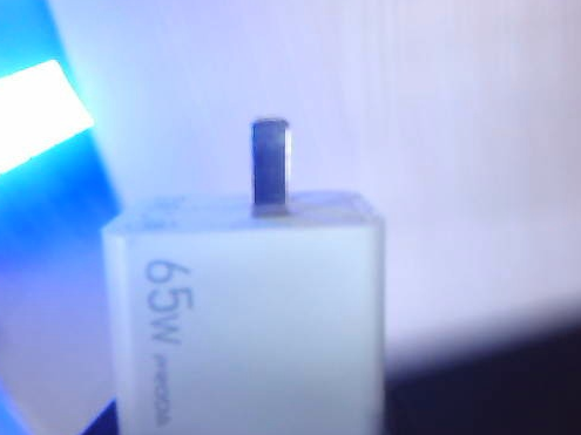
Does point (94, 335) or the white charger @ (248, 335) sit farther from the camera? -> point (94, 335)
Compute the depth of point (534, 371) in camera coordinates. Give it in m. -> 0.234
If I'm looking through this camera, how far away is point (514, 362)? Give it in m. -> 0.234
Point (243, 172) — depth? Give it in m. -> 0.216
